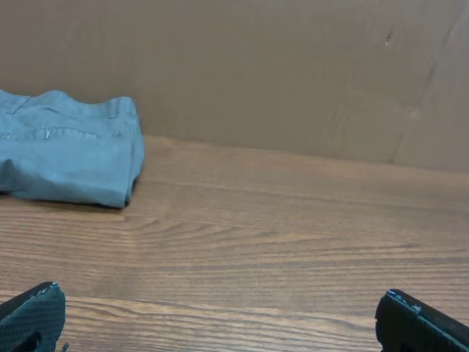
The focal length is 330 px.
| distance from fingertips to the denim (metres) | 0.408 |
